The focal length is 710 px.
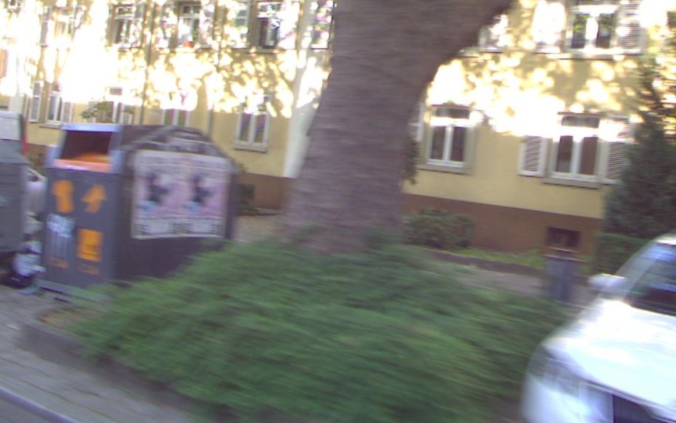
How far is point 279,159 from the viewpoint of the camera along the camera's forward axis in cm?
2182

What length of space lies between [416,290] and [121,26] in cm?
2428

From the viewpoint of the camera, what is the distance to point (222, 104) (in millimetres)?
23199

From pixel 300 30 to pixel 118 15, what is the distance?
29.5 feet

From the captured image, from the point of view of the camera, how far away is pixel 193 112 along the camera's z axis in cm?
2396

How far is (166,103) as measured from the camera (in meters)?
24.8

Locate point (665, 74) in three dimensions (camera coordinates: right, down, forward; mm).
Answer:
(7381, -2954, 15659)

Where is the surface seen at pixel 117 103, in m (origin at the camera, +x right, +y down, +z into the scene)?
(-8.04, -3.79, 26.53)

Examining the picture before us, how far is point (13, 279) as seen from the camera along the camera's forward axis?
812 centimetres

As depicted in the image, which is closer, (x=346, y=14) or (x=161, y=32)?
(x=346, y=14)

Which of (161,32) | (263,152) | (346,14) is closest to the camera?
(346,14)

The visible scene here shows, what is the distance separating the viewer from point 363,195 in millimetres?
6029

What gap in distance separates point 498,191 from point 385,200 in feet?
40.3

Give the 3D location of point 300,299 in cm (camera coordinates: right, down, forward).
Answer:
(-27, 63, 538)

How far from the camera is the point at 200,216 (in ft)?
25.2

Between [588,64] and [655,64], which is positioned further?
[588,64]

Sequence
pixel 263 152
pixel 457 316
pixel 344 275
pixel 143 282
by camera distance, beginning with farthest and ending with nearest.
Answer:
pixel 263 152 > pixel 143 282 > pixel 344 275 > pixel 457 316

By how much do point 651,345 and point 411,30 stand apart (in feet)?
11.4

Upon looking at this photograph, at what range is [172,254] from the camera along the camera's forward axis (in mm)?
7363

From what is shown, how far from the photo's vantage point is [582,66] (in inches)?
660

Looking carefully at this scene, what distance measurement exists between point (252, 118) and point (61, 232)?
1545 centimetres

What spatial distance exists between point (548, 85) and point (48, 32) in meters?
20.5

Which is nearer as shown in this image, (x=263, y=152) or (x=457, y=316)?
(x=457, y=316)
